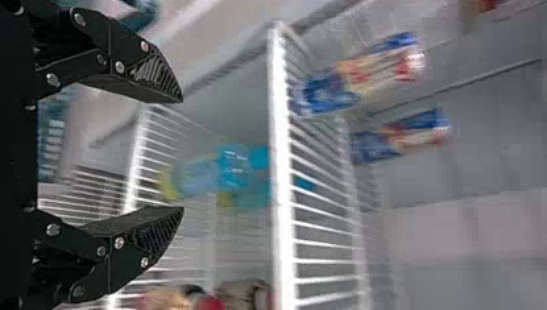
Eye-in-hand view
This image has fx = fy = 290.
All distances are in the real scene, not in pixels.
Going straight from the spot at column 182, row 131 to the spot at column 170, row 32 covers 248 mm.
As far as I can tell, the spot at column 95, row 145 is 694 mm from the camera.
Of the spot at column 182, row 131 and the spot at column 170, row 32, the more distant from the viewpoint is the spot at column 182, row 131.
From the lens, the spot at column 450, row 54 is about 421 mm away.
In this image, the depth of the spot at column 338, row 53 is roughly 413 mm.
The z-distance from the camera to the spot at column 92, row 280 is 113 mm.
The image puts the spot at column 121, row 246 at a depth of 129 mm.
